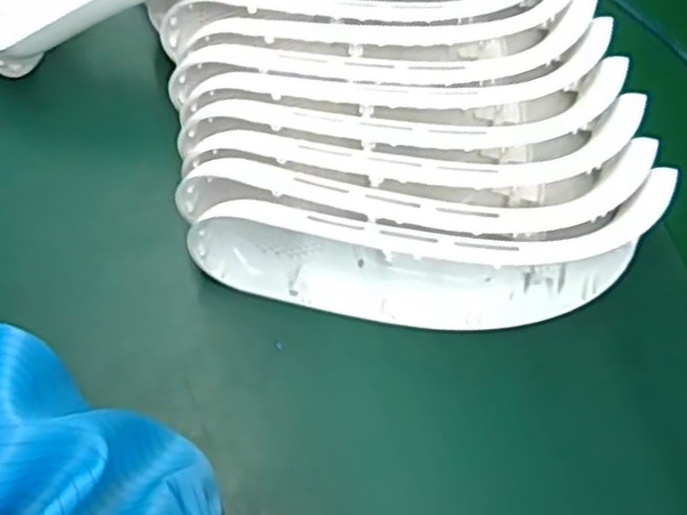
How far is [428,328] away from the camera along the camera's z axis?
34.5 cm

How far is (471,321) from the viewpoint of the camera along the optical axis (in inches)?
13.64

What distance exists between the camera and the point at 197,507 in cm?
26.2

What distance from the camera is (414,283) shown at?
34.5 centimetres

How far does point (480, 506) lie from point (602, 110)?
7.02 inches

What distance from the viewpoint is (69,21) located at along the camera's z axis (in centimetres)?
34.7

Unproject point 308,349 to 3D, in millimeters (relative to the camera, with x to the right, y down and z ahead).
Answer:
(-15, 40, 339)

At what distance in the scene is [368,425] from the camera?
0.327 m

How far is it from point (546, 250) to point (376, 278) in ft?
0.235

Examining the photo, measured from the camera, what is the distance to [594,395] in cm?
33.9

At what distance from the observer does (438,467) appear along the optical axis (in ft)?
1.052

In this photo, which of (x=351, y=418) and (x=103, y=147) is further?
(x=103, y=147)

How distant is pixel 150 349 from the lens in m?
0.331

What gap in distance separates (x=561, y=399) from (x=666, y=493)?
52 mm

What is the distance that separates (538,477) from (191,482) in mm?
140

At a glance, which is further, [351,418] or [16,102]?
[16,102]

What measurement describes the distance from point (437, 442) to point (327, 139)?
132 millimetres

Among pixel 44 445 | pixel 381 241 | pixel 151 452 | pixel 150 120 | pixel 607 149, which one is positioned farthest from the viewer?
pixel 150 120

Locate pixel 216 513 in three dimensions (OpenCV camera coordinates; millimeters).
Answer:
(-44, 89, 272)

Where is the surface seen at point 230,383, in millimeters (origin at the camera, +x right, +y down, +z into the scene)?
(-47, 53, 329)

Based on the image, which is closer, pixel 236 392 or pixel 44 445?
pixel 44 445

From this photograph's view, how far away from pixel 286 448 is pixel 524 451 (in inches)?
3.77

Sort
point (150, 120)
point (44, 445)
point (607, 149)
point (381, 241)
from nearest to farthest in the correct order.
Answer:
point (44, 445)
point (381, 241)
point (607, 149)
point (150, 120)
